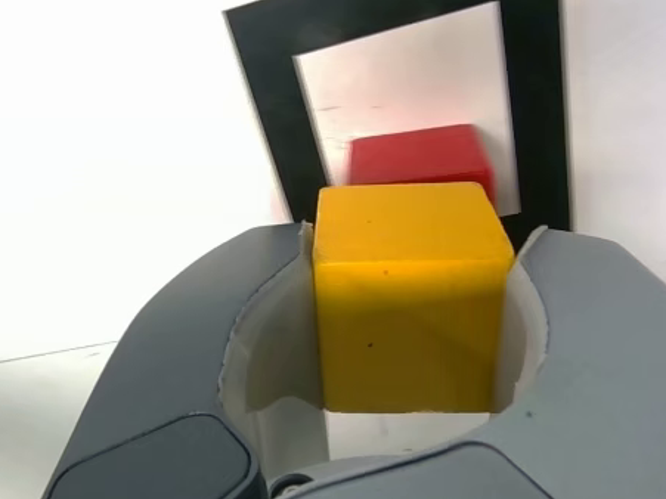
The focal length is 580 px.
1. Depth reading at the plain yellow cube at (408, 296)?
1: 54 millimetres 2: 108 millimetres
2
2. Depth reading at the spot at pixel (321, 59)?
1: 184 millimetres 2: 95 millimetres
1
3. Depth reading at the spot at pixel (616, 236)?
1: 441 millimetres 2: 209 millimetres
2
4. Depth reading at the spot at pixel (644, 442)?
1: 31 millimetres 2: 22 millimetres 3: 61 millimetres 4: 44 millimetres
3
5. Depth reading at the spot at pixel (231, 133)?
1: 368 millimetres 2: 196 millimetres
2
6. Depth reading at the spot at pixel (170, 202)?
1: 436 millimetres 2: 210 millimetres 3: 906 millimetres 4: 101 millimetres
2
